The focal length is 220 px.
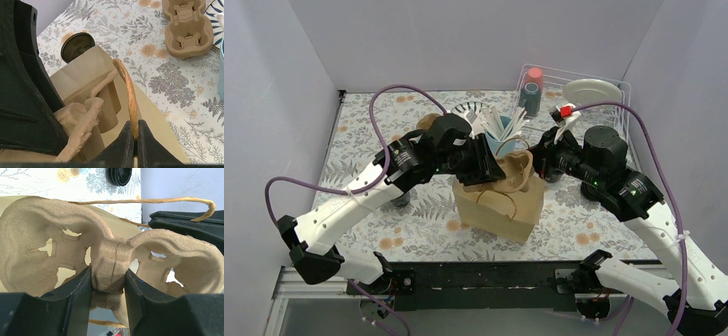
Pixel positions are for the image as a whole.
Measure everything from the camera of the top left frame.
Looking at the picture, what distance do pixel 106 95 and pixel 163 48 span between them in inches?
16.08

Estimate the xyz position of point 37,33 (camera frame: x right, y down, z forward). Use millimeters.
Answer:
(-259, -178, 820)

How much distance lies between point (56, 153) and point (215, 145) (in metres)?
0.353

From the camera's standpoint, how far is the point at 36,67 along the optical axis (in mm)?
196

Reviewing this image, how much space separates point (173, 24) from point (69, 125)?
427 mm

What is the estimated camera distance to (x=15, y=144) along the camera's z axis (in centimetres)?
15.9

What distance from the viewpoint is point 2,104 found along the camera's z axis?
0.154 metres

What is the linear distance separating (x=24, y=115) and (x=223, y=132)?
0.391 metres

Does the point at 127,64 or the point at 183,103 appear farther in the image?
the point at 127,64

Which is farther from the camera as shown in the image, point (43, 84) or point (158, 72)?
point (158, 72)

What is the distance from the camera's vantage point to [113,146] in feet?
0.313

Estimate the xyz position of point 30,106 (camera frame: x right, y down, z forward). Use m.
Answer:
(-0.056, 0.016, 0.158)

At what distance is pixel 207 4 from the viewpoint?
573mm

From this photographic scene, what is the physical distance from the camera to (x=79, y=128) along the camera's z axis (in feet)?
0.541

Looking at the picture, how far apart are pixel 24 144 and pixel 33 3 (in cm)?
69.9

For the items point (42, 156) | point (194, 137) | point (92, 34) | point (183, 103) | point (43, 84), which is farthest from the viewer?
point (92, 34)

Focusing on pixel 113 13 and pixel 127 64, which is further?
pixel 113 13

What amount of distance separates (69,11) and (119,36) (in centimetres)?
24.2

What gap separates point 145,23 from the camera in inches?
24.72

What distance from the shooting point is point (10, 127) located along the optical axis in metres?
0.158

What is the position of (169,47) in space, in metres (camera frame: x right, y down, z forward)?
(0.129, -0.082, 0.487)

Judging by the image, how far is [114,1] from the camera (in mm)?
722

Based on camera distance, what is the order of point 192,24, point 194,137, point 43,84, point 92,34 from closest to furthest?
1. point 43,84
2. point 194,137
3. point 192,24
4. point 92,34
